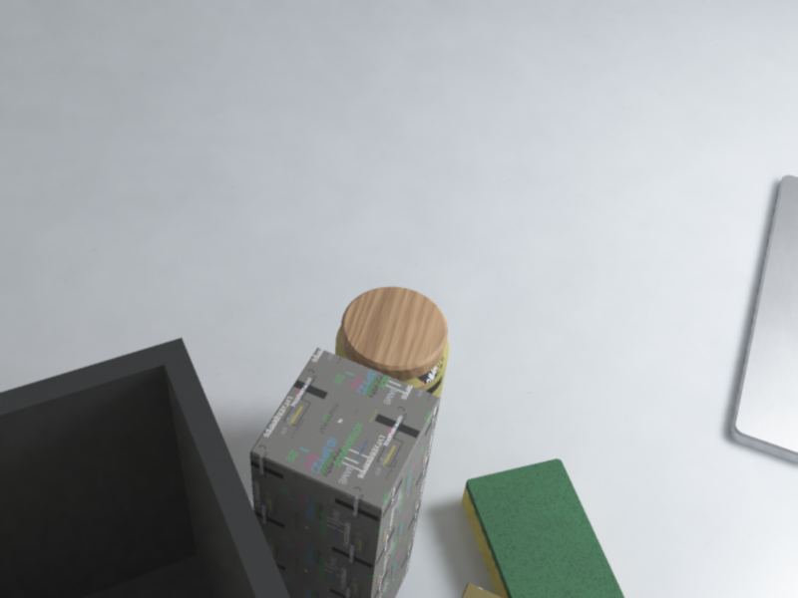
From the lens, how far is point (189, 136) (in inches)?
37.57

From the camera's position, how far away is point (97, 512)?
589mm

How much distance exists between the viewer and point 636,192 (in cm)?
95.1

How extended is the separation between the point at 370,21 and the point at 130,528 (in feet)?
2.18

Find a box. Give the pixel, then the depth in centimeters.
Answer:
(343, 479), 49.2 centimeters

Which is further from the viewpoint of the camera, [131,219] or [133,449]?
[131,219]

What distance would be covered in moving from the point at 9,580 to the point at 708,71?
2.791ft

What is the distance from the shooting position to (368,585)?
1.802ft

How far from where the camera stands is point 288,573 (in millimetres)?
584

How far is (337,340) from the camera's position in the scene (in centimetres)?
64.1

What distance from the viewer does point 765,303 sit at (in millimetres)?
856

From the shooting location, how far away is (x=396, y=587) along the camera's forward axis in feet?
2.16

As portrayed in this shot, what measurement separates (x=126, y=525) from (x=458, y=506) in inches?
9.28

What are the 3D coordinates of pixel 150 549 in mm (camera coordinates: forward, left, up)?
(648, 160, -161)

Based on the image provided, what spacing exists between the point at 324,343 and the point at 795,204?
0.47 metres

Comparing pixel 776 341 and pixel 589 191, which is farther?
pixel 589 191

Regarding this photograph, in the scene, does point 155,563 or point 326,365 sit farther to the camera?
point 155,563

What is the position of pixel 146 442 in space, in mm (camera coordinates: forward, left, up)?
(558, 140, -79)
